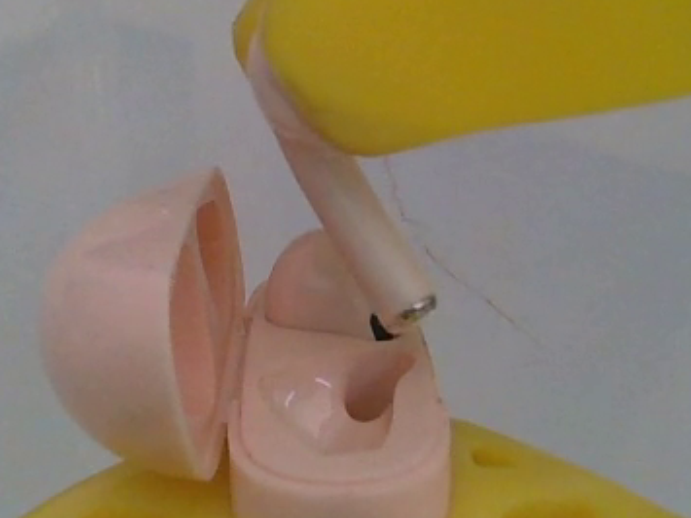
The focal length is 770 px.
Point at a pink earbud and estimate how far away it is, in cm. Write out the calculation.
Pixel: (351, 215)
Opposite edges: (252, 56), (417, 320)
Apparent size = √((417 − 252)² + (320 − 56)²) = 311 px
Physical size ≈ 2.9 cm
Distance from the camera = focal length × physical size ÷ apparent size = 770 × 2.9 ÷ 311 = 7.2 cm
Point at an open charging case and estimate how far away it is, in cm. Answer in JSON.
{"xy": [273, 421], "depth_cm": 6.9}
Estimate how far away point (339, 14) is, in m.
0.057
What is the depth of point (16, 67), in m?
0.441
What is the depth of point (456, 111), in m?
0.058
